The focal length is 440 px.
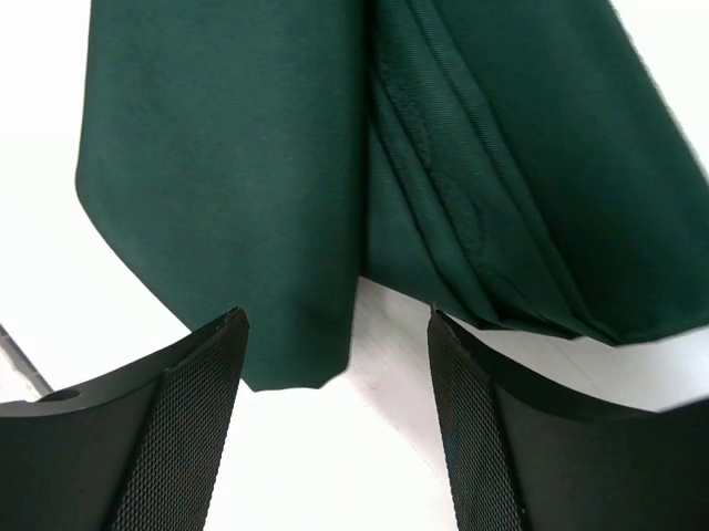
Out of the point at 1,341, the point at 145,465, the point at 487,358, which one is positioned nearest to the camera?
the point at 145,465

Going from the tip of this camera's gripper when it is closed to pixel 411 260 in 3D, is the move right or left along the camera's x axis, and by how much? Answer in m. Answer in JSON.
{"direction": "right", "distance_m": 0.029}

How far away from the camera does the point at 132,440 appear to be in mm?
74

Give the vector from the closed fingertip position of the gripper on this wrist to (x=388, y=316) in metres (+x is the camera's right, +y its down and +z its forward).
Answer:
(0.022, 0.005, 0.056)

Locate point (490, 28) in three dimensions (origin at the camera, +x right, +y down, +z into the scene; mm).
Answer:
(46, -82, 145)

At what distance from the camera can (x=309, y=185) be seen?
15.7 centimetres

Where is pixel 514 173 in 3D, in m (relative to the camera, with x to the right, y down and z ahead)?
(0.057, -0.036, 0.155)

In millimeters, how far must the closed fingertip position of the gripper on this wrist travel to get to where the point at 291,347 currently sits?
43

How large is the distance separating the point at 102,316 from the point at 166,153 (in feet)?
0.668

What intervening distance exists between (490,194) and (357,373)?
116 millimetres

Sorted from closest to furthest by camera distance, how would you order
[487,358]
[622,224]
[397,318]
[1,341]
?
[487,358]
[622,224]
[397,318]
[1,341]

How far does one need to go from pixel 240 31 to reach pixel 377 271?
0.104m

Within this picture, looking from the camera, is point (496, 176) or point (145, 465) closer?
point (145, 465)

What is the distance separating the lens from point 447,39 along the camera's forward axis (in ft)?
0.493

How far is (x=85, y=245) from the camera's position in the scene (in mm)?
309

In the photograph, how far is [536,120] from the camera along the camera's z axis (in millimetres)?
147

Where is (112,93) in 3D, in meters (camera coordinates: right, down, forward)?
(-0.105, -0.078, 0.187)

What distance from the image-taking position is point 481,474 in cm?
8.7

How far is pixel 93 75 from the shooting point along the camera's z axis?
0.189 meters

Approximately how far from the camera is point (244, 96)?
0.156 metres

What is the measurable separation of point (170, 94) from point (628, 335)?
0.196 m

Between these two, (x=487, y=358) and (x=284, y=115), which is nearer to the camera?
(x=487, y=358)

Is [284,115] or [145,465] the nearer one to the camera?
[145,465]

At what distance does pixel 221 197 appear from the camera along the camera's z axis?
174 mm

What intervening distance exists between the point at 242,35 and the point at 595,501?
161 millimetres

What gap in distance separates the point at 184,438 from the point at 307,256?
8.6 centimetres

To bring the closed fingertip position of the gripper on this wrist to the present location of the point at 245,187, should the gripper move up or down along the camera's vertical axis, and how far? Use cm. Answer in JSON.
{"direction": "up", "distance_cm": 4.9}
